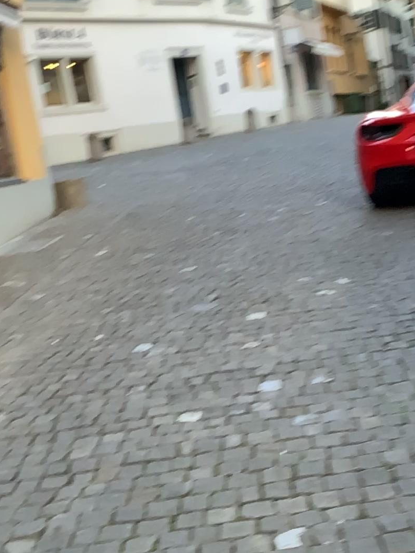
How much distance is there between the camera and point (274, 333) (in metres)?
4.67

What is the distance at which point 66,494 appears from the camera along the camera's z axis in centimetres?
315

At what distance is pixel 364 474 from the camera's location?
114 inches

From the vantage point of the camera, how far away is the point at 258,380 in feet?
13.1

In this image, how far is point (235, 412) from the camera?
144 inches

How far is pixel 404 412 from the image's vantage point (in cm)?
334

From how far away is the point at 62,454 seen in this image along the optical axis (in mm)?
3520
